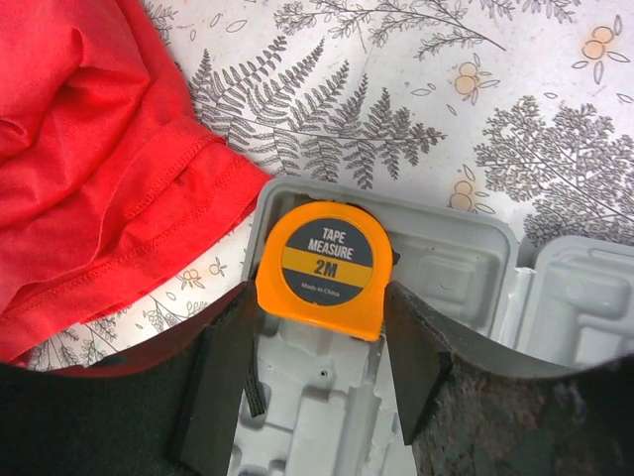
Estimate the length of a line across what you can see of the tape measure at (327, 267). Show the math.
Physical span ~ 5.4 cm
Edge pixels: (313, 324), (344, 205)
Apparent span = sqrt((344 - 313)**2 + (324 - 205)**2) = 123 px
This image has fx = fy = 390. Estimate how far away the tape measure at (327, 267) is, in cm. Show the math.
Distance from the camera = focal length * physical span / apparent span = 390 * 5.4 / 123 = 17.1 cm
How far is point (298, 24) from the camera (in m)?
0.21
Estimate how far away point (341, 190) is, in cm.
18.4
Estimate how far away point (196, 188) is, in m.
0.21
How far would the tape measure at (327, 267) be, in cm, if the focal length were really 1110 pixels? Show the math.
Distance from the camera = focal length * physical span / apparent span = 1110 * 5.4 / 123 = 48.7 cm
